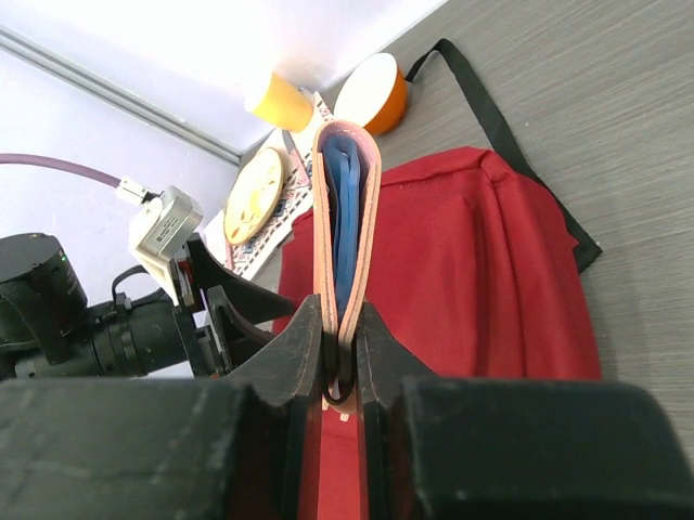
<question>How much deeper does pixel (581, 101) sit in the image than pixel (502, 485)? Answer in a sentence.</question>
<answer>Pixel (581, 101) is 352 mm farther back.</answer>
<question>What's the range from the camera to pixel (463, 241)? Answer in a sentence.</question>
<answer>I'd say 321 mm.</answer>
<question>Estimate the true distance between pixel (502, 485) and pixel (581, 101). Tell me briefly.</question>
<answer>approx 436 mm</answer>
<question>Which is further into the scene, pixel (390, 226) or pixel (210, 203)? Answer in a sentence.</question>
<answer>It's pixel (210, 203).</answer>
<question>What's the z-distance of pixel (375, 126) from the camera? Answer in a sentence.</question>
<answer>It's 549 mm away.</answer>
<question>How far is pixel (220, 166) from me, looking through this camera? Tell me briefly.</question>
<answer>Somewhere near 1022 mm.</answer>
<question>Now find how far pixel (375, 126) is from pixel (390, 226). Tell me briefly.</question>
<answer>Somewhere around 228 mm.</answer>
